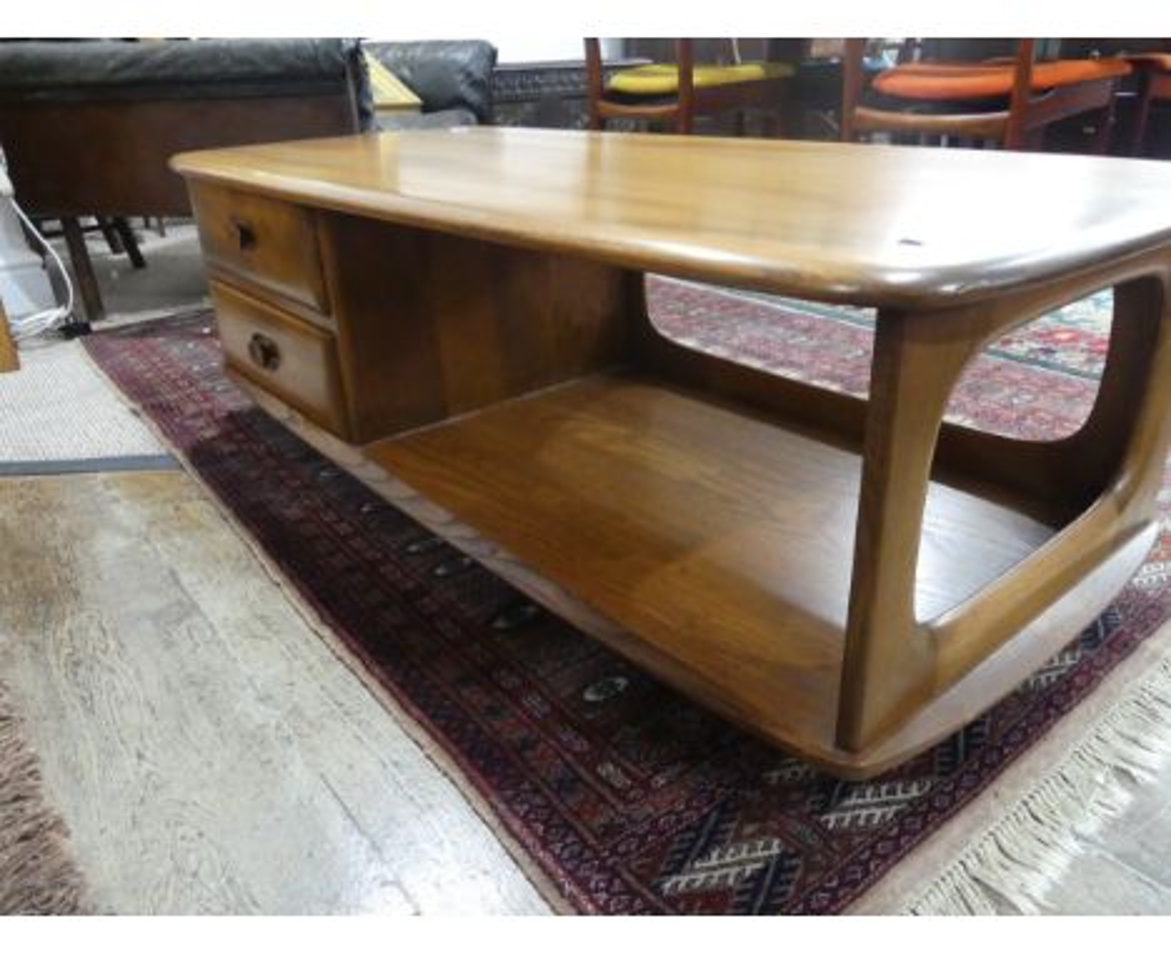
What's the camera depth reading for the lower drawer at (x=281, y=356) in m?

about 1.49m

Please report the distance between the lens and the lower shelf. Answer in m.

about 1.26m

Seen from the camera, which is farther off, the surface at (x=604, y=284) or the wooden chair at (x=979, y=98)?

the wooden chair at (x=979, y=98)

Need depth of the upper drawer at (x=261, y=241) from the camera. Answer in m.

about 1.44m

i need the depth for the surface at (x=364, y=814)
Answer in m.

about 1.11m

What depth would a depth sensor at the camera report for the surface at (x=133, y=676) in m?

about 1.25m

camera to the surface at (x=859, y=291) distance pls
Answer in m.

about 0.92m

How far are the upper drawer at (x=261, y=241) and the lower drawer at (x=281, y=356) from each other in m?

about 0.13m

